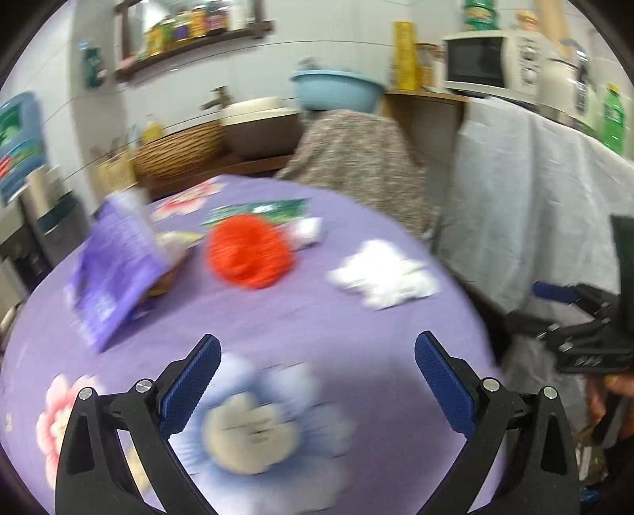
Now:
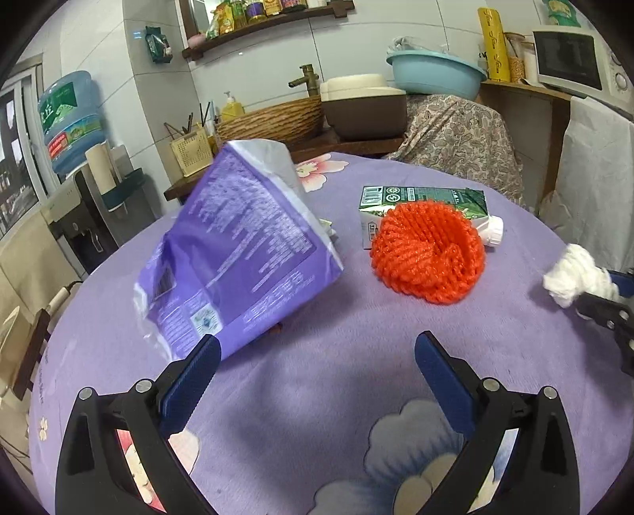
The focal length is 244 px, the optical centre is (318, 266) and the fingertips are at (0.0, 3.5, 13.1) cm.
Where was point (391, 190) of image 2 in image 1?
[231, 208]
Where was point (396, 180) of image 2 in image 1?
[254, 197]
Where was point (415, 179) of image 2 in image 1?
[268, 194]
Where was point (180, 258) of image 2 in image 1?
[91, 268]
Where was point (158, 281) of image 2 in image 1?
[76, 285]
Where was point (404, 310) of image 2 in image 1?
[228, 295]
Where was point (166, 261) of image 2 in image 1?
[84, 271]
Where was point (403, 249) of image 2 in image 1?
[217, 252]
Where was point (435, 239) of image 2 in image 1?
[237, 242]
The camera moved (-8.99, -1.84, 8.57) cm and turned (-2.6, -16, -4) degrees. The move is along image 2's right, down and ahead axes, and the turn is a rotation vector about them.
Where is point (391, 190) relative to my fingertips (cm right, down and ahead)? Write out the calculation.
In image 1: (231, 208)
Lens distortion: too large to triangulate
Estimated depth: about 20.8 cm
Right of the camera: about 6.7 cm
Down from the camera: about -6.9 cm
From the fingertips = (right, down, depth) - fingertips = (6.7, -6.9, 20.8) - (0.0, 3.5, 13.1) = (6.7, -10.4, 7.7) cm
Between the fingers? no
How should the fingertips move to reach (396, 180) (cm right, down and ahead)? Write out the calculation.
In image 1: (254, 197)
Lens distortion: too large to triangulate
Estimated depth: about 30.6 cm
Right of the camera: about 10.7 cm
Down from the camera: about -11.6 cm
From the fingertips = (right, down, depth) - fingertips = (10.7, -11.6, 30.6) - (0.0, 3.5, 13.1) = (10.7, -15.1, 17.5) cm
Between the fingers? no
